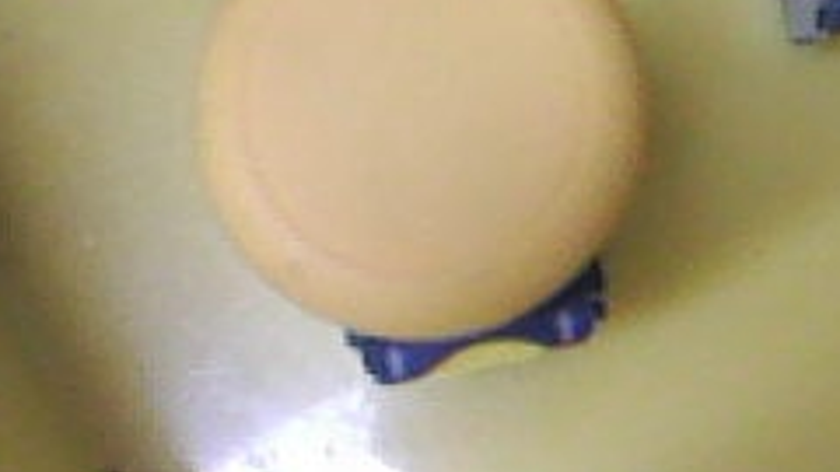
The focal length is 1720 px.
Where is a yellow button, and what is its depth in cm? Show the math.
Position in the image: (421, 85)
Endpoints: (201, 111), (642, 111)
Span in the image = 642 - 201 = 441 px
Physical span ≈ 3.8 cm
Depth = focal length * physical span / span in the image = 1720 * 3.8 / 441 = 14.8 cm
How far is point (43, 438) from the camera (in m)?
0.214
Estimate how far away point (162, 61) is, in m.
0.225
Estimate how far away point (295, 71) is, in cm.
14.7
